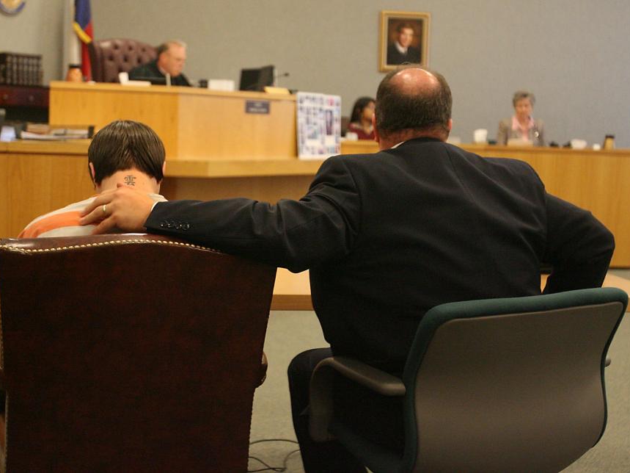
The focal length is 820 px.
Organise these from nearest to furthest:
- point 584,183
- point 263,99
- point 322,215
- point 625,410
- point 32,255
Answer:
point 32,255 < point 322,215 < point 625,410 < point 263,99 < point 584,183

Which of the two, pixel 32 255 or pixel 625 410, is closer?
pixel 32 255

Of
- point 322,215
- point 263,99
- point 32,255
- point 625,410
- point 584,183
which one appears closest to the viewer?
point 32,255

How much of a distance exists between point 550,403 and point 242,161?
342 cm

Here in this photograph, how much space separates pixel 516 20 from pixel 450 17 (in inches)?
32.7

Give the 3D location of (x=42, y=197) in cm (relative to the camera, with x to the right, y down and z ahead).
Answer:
(-125, -18, 373)

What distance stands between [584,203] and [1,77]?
5.17 meters

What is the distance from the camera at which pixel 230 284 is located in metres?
1.43

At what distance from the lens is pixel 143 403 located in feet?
4.76

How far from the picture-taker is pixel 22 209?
12.1 feet

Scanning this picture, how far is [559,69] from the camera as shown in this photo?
10.2 metres

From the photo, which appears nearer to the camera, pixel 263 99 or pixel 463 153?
pixel 463 153

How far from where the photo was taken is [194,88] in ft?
15.4

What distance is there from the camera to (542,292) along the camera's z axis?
2.02m

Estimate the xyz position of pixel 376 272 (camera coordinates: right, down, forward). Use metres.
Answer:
(0.12, 0.07, 1.61)

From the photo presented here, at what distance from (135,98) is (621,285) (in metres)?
3.10

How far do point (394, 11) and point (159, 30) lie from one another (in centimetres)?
280

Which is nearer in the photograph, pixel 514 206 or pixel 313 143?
pixel 514 206

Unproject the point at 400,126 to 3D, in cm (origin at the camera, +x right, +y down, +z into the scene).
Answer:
(18, -23, 172)

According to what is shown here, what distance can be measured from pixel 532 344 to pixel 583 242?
0.44 metres

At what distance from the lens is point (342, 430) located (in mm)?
1744

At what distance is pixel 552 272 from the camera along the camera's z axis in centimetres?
197

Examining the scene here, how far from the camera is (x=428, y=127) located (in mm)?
1720
